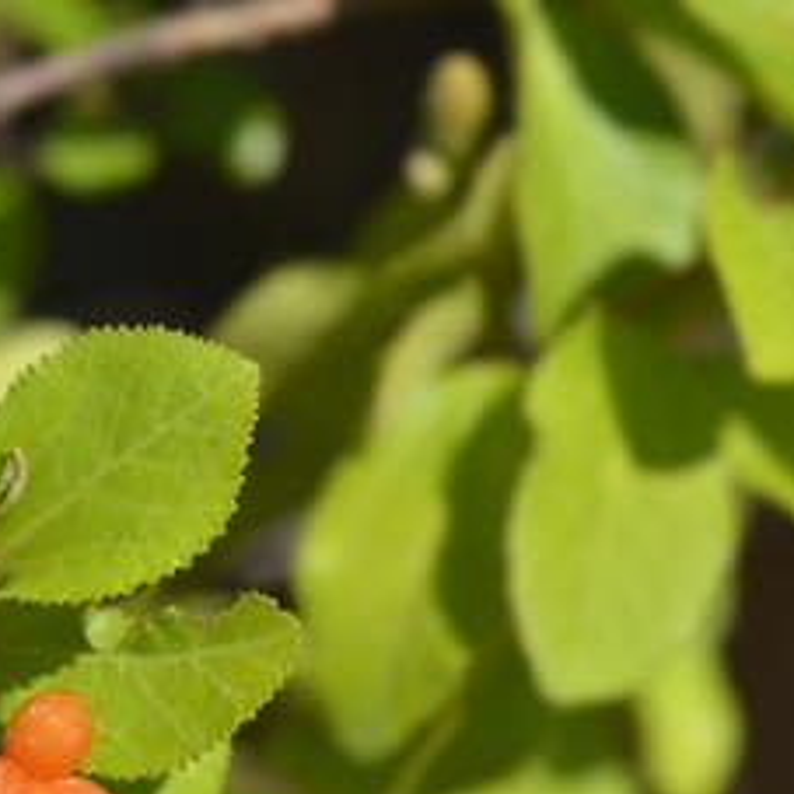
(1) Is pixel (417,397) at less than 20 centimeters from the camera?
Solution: Nope
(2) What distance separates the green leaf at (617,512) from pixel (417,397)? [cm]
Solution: 2.2 centimeters
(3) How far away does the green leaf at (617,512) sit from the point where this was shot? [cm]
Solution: 28.5 centimeters
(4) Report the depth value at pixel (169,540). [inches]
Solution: 9.0 inches
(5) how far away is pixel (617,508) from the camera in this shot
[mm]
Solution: 286 millimeters
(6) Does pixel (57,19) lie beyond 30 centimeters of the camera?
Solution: Yep
